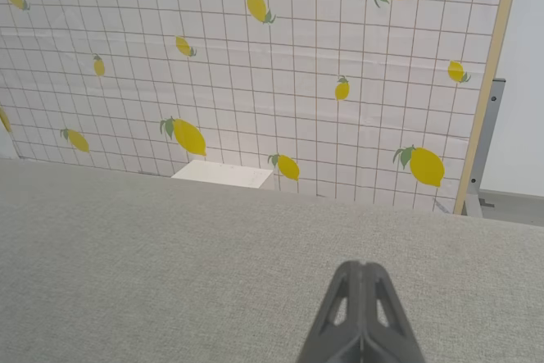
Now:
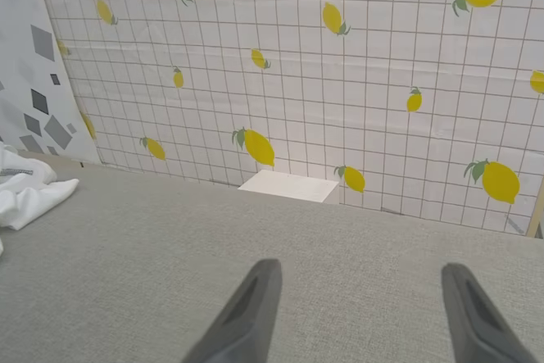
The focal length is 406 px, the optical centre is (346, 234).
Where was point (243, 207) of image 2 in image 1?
[166, 193]
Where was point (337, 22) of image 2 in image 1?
[262, 10]
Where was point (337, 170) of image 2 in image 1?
[270, 158]
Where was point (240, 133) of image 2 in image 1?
[168, 123]
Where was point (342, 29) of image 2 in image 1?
[267, 17]
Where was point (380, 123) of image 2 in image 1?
[310, 111]
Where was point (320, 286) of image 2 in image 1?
[241, 261]
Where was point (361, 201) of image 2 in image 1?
[297, 189]
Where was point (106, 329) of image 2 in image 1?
[24, 312]
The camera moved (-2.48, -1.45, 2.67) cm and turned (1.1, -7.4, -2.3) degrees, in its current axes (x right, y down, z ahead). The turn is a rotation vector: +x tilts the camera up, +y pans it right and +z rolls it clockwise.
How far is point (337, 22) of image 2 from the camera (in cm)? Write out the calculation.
In image 1: (262, 10)
Lens distortion: small
Corrected for the turn = (262, 10) rotated by (-1.1, 7.4, 2.3) degrees = (325, 22)
Disparity in x = 325 - 337 = -12 px
Pixels from centre = 325 - 346 = -21 px
Depth = (focal length * move right - pixels from centre * move ahead) / disparity = (406 * (-2.48) - (-21) * 2.67) / (-12) = (-1006.88 - (-56.07)) / (-12) = -950.81 / (-12) = 79.2 cm
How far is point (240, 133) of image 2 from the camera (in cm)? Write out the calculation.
In image 1: (168, 123)
Lens distortion: small
Corrected for the turn = (168, 123) rotated by (-1.1, 7.4, 2.3) degrees = (232, 130)
Disparity in x = 232 - 240 = -8 px, too small to triangulate
Depth by eye ~ 101.7 cm
